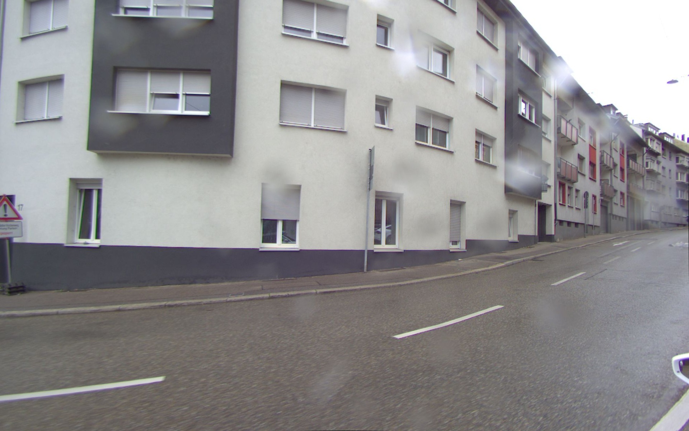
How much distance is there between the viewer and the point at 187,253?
10.7 meters

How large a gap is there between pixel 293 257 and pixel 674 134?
92888 mm

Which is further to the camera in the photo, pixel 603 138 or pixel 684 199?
pixel 684 199

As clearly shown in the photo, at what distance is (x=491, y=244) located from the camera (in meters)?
17.1

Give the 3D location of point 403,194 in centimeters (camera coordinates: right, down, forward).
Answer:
(206, -81, 1289)

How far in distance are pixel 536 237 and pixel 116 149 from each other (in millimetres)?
23735

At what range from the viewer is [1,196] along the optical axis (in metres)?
12.4

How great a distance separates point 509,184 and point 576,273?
790 centimetres

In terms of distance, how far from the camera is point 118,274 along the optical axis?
1074 cm

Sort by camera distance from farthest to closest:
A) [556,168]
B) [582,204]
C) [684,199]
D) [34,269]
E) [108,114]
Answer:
[684,199], [582,204], [556,168], [34,269], [108,114]

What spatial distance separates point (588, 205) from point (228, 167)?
3128 cm

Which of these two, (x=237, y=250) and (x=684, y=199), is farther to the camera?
(x=684, y=199)

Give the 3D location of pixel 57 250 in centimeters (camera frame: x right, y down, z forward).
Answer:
(-916, 99, 1116)

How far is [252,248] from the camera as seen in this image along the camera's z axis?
10983mm

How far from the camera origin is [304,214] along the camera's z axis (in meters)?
11.4

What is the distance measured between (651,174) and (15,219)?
6748 cm

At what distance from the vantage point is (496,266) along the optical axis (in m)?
13.2

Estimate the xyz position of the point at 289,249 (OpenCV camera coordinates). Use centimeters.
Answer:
(-183, 96, 1123)

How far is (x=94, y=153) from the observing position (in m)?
11.0

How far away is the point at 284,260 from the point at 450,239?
7.48 metres

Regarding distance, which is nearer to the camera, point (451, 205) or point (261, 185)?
point (261, 185)

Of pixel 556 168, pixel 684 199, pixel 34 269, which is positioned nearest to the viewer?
pixel 34 269

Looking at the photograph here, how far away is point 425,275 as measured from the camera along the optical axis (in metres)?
11.2
